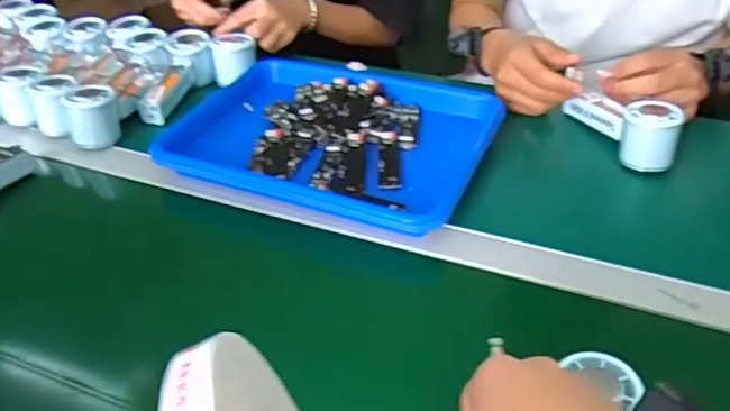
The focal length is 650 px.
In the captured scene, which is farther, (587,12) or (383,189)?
(587,12)

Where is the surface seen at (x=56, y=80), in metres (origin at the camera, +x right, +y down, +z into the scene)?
(-0.371, -0.151, 0.781)

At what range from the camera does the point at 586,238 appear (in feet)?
2.339

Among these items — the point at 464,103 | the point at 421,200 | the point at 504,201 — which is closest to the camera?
the point at 421,200

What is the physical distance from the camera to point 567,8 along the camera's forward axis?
3.082ft

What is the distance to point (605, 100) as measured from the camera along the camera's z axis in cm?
73.8

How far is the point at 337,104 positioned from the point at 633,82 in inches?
12.85

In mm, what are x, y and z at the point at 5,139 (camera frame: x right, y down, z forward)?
(-454, -83, 818)

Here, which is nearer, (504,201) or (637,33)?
(504,201)

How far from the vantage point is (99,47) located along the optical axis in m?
0.896

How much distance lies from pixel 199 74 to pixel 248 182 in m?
0.262

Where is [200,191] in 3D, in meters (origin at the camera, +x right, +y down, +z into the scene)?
(-0.176, -0.015, 0.694)

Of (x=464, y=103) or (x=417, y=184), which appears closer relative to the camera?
(x=417, y=184)

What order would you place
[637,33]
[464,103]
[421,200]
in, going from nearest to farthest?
[421,200] < [464,103] < [637,33]

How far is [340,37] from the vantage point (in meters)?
1.007

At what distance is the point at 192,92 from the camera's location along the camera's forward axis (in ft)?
2.861

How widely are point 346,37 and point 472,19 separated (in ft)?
0.645

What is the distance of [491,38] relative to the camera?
33.61 inches

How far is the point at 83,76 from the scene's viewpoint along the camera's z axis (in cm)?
81.0

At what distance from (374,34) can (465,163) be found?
0.459m

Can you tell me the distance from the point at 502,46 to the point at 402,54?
0.441 m

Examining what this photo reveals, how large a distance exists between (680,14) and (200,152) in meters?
0.654

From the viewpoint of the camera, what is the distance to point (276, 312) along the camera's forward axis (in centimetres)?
91.2
